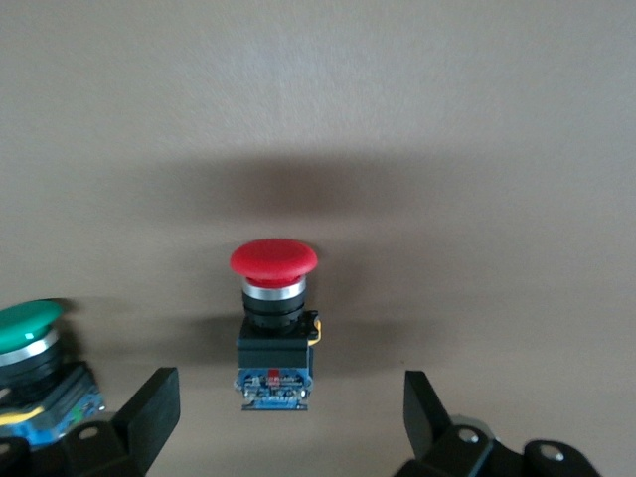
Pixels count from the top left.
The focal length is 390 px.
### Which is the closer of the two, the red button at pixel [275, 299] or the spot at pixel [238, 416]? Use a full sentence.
Looking at the red button at pixel [275, 299] and the spot at pixel [238, 416], what sits nearer the lens is the red button at pixel [275, 299].

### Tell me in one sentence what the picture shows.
A red push button with a black and blue body lies on a plain pale surface, with a similar green one at the left edge and black gripper fingers at the bottom.

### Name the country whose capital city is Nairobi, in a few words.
Kenya, in East Africa

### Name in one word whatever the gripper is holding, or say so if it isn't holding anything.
Nothing

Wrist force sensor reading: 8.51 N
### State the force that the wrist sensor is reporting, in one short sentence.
The wrist force sensor reads 8.51 N.

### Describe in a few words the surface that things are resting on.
A plain, light greyish-beige surface

